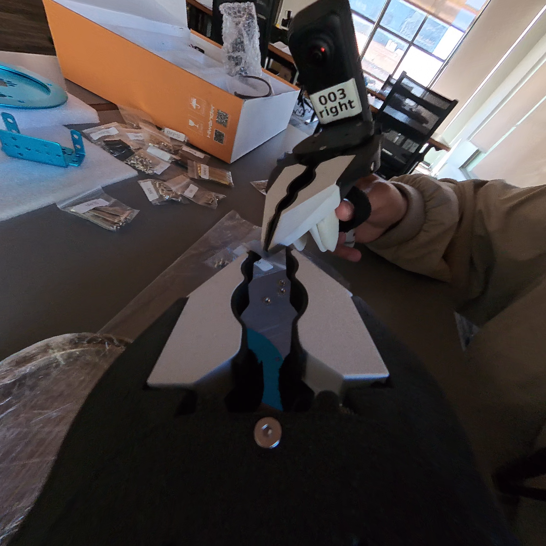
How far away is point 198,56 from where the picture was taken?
462 millimetres

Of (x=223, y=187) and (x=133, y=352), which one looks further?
(x=223, y=187)

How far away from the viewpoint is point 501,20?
12.244ft

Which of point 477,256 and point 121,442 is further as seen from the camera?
point 477,256

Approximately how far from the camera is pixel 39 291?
15.4 cm

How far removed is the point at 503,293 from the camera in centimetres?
31.9

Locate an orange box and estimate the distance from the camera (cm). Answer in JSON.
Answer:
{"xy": [142, 74], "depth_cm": 31.1}

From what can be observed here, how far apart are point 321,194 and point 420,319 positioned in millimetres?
233

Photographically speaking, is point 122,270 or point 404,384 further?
point 122,270

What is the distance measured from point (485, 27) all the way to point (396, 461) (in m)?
6.670

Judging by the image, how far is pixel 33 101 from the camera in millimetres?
244

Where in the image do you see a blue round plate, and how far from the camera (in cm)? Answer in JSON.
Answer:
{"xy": [26, 88], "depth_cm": 26.0}

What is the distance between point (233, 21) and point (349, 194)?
19.55 inches

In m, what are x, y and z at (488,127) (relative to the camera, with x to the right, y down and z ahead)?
(3.473, -2.347, 3.688)

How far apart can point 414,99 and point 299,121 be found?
211.0cm

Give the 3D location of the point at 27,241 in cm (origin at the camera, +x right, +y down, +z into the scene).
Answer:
(-18.4, -2.3, 17.2)

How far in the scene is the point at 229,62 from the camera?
449mm

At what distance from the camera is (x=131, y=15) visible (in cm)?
39.7

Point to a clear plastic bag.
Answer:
[227, 236]

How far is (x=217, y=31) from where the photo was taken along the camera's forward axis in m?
1.725

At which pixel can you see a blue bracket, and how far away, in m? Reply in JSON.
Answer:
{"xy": [38, 144], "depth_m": 0.207}
